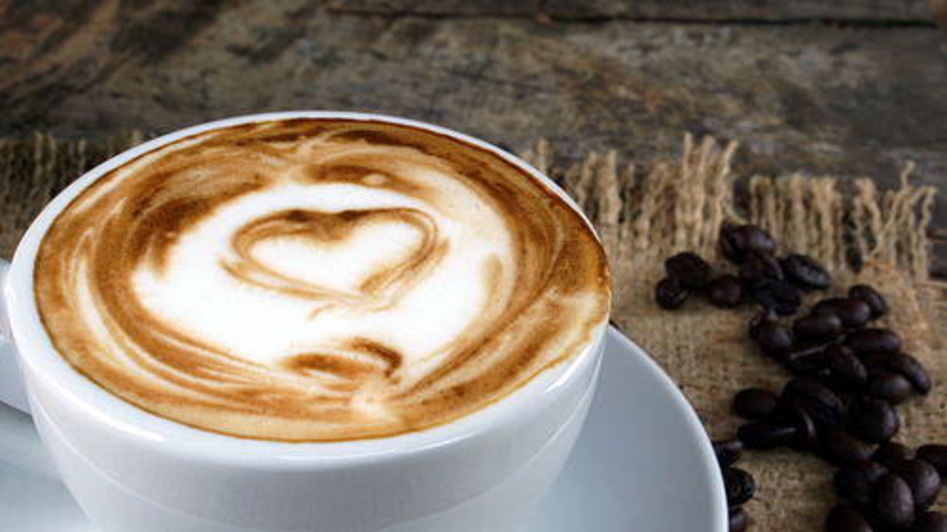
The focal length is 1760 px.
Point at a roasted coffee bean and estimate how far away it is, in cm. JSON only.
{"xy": [766, 434], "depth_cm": 34.1}
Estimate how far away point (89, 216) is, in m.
0.277
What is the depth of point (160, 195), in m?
0.283
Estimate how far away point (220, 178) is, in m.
0.287
